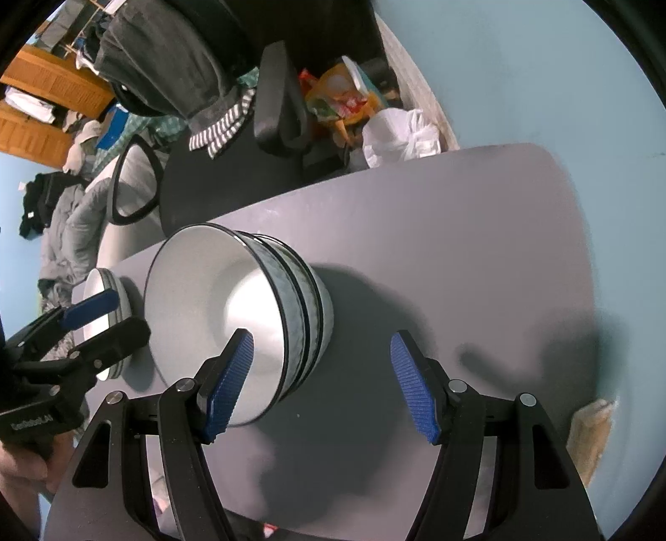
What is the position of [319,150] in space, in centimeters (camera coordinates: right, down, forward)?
(-4.0, -39.1, 78.0)

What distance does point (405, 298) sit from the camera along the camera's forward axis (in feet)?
0.601

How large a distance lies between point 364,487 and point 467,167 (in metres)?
0.290

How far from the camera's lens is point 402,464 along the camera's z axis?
0.170m

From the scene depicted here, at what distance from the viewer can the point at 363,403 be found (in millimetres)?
186

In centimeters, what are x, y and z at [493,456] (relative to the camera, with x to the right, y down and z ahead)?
(13.7, 15.6, 14.4)

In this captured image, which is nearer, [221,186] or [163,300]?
[163,300]

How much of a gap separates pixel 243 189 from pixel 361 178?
0.382 meters

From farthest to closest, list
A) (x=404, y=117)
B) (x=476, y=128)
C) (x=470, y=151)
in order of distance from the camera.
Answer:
1. (x=404, y=117)
2. (x=476, y=128)
3. (x=470, y=151)

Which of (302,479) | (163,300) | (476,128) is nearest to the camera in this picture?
(163,300)

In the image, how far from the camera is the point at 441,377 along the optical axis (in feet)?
0.271

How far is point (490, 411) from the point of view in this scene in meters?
0.068

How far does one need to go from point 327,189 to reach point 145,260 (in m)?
0.270

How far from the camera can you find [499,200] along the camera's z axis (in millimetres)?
163

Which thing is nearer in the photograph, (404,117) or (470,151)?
(470,151)

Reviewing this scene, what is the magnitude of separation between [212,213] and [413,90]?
634 millimetres

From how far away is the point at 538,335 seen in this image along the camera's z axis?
14.6 centimetres

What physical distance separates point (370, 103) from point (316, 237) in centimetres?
58.2

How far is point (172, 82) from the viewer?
43.0 cm

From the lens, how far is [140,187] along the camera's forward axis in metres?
0.845

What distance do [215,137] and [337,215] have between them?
52.9 cm

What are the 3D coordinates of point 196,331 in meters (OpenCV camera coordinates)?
(-0.098, 0.044, 0.164)

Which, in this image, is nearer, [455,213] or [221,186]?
[455,213]
